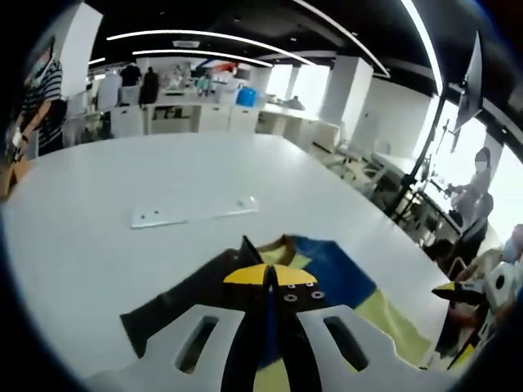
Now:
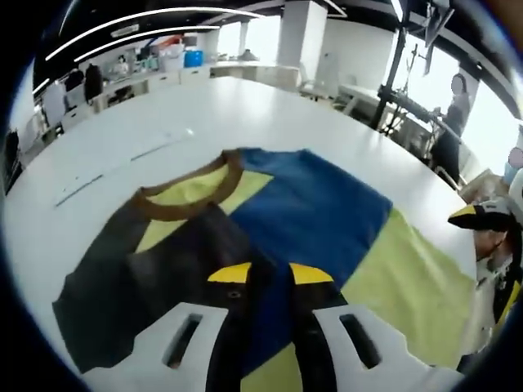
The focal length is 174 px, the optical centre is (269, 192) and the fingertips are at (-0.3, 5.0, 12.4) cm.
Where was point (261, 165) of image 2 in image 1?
[306, 250]
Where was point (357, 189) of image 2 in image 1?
[356, 274]
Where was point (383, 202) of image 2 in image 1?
[370, 284]
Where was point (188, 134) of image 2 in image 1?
[254, 208]
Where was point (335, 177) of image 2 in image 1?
[344, 262]
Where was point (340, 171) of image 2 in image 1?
[349, 260]
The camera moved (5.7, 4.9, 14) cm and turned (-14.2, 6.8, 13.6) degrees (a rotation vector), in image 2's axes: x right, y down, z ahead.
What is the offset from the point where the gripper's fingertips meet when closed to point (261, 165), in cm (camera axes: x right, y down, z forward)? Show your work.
In image 1: (306, 250)
Lens distortion: too large to triangulate
Estimated depth ≈ 21.0 cm
Right of the camera = (x − centre x) × depth / focal length = (261 − 269) × 21.0 / 174 = -1.0 cm
Down from the camera = (y − centre y) × depth / focal length = (165 − 192) × 21.0 / 174 = -3.3 cm
Offset = (right, down, depth) − fingertips = (-1.0, -3.3, 21.0) − (-0.3, 5.0, 12.4) = (-0.7, -8.3, 8.6) cm
Between the fingers? no
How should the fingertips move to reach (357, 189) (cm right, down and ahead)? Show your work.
In image 1: (356, 274)
Lens distortion: too large to triangulate
Estimated depth ≈ 18.5 cm
Right of the camera ≈ 10.4 cm
Down from the camera ≈ -0.3 cm
Offset = (right, down, depth) − fingertips = (10.4, -0.3, 18.5) − (-0.3, 5.0, 12.4) = (10.7, -5.3, 6.1) cm
Between the fingers? no
